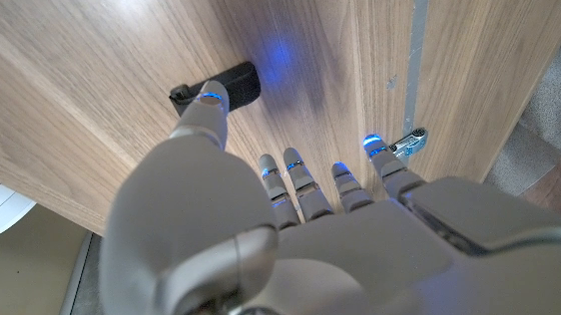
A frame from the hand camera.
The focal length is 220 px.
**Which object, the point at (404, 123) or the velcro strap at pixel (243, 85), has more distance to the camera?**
The point at (404, 123)

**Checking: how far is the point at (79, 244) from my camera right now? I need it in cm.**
103.6 cm

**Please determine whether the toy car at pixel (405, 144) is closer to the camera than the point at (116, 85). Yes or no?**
No

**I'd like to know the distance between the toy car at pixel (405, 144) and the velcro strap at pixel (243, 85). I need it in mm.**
299 mm

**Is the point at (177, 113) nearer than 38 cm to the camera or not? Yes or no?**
Yes

